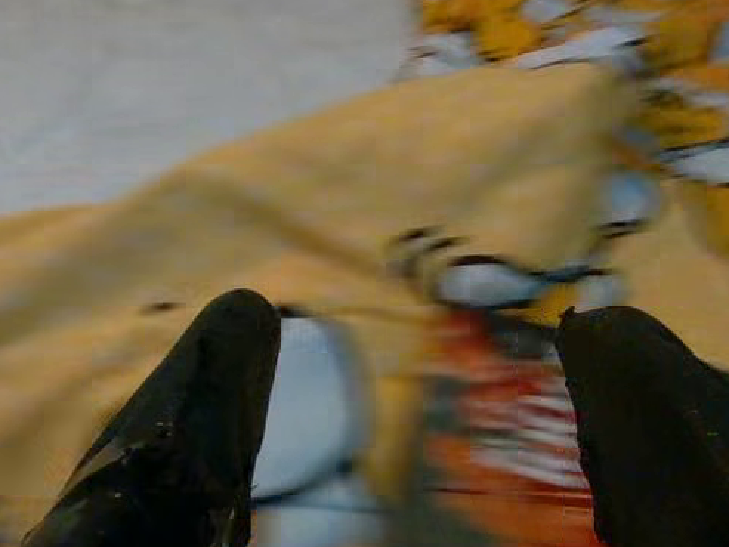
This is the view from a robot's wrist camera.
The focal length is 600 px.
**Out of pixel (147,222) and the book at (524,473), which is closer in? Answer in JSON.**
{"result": "book at (524,473)"}

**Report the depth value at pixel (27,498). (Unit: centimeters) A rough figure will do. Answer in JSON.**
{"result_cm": 24}

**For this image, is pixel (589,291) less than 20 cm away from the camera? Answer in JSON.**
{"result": false}

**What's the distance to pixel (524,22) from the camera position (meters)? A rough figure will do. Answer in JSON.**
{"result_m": 0.63}

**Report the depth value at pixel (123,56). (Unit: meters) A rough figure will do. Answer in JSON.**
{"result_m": 0.72}

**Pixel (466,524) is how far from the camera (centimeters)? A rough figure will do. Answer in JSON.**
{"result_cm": 23}

